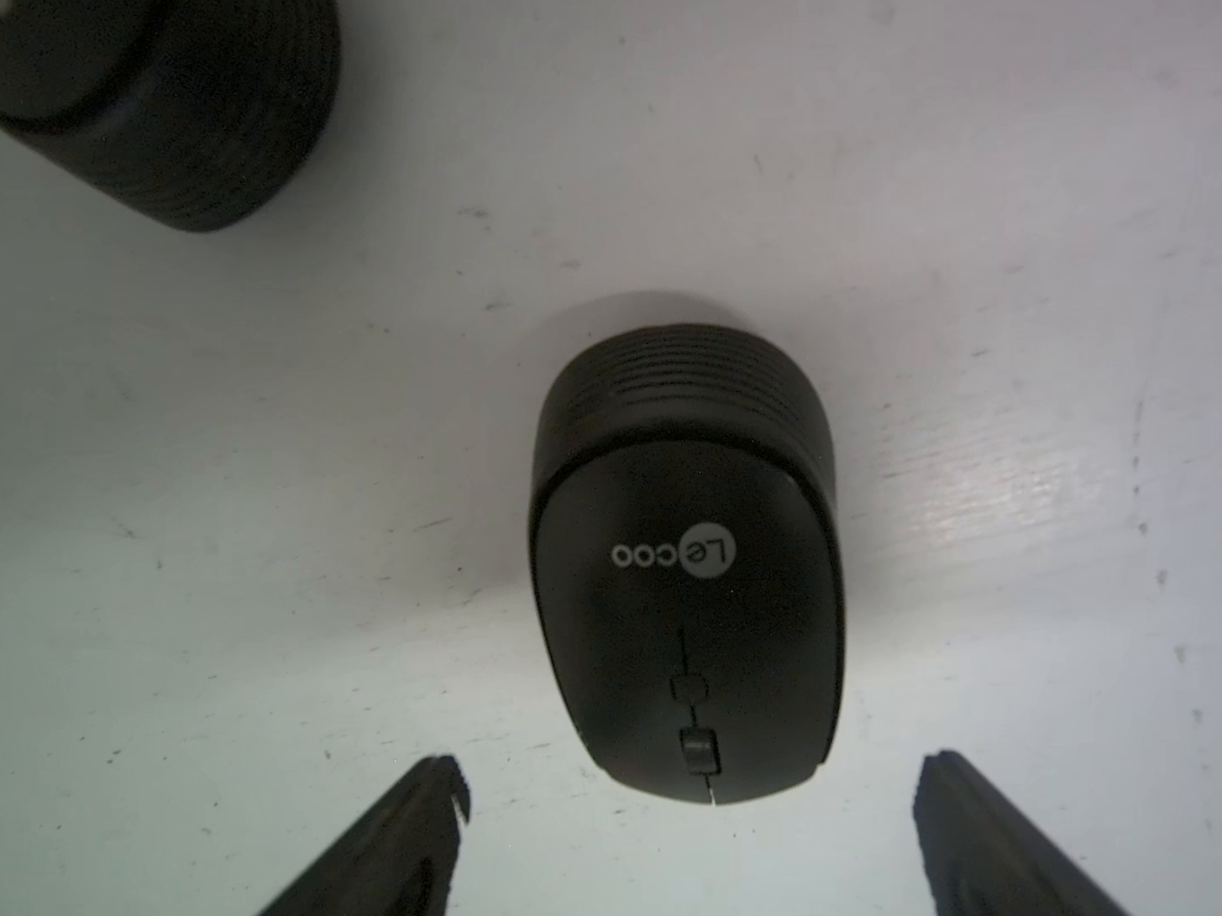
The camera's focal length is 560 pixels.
- the small black plastic computer mouse seen at (x=682, y=515) physical width: 2 inches.
- the small black plastic computer mouse seen at (x=682, y=515) longest dimension: 3 inches.
- the small black plastic computer mouse seen at (x=682, y=515) z-depth: 4 inches.
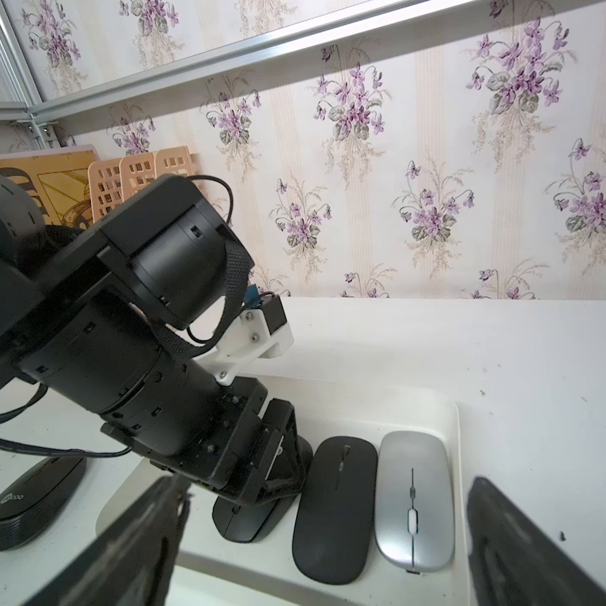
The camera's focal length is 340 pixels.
- the silver mouse seen at (x=414, y=495) longest dimension: 4 inches.
- the small black plastic computer mouse seen at (x=20, y=512) z-depth: 12 inches.
